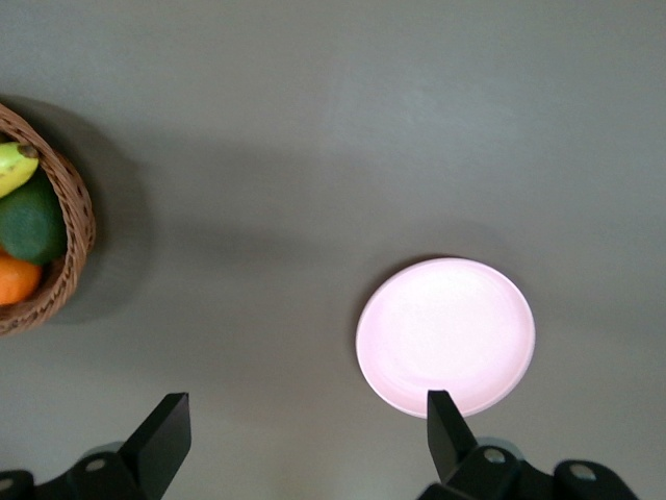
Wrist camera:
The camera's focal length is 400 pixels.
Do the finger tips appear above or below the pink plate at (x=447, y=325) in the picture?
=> Below
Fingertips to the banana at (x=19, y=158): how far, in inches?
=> 13.1 inches
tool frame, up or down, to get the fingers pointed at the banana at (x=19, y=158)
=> Up
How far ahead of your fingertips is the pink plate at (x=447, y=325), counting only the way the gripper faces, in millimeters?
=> 291 millimeters
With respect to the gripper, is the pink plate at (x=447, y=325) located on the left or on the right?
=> Right
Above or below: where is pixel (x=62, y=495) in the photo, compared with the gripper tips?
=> Below
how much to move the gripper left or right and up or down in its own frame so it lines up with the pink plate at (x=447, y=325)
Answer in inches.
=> Right 5.6 inches / down 2.3 inches
